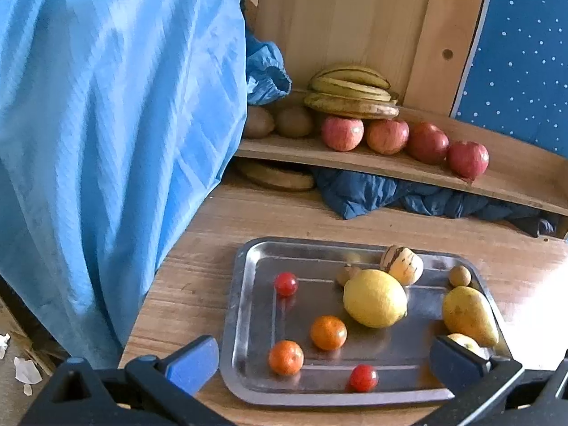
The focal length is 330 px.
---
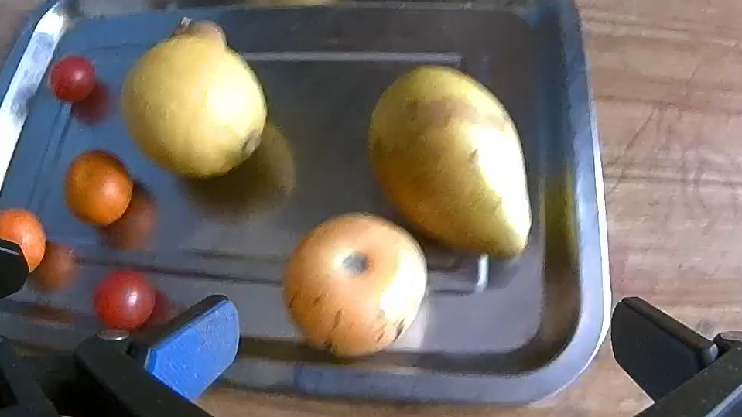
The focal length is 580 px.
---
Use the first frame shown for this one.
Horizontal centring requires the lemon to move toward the left.
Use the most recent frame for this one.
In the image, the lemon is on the left.
